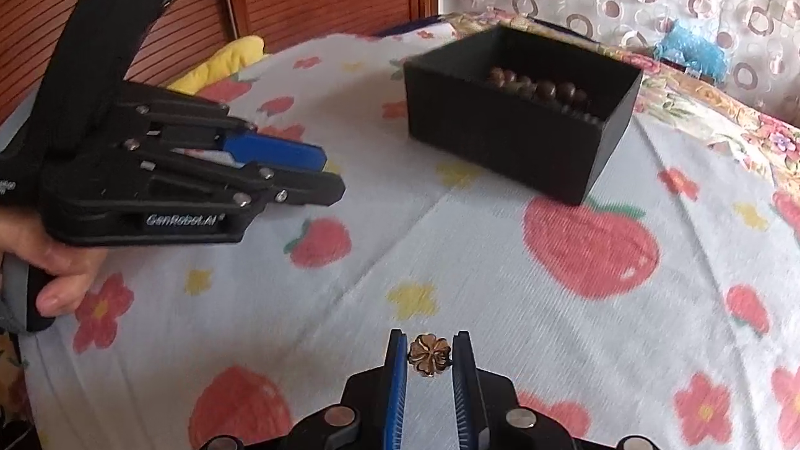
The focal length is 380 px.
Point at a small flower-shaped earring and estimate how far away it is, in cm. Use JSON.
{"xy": [430, 356], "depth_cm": 12.3}
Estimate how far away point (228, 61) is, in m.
0.527
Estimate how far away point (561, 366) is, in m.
0.146
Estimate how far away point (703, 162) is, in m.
0.246
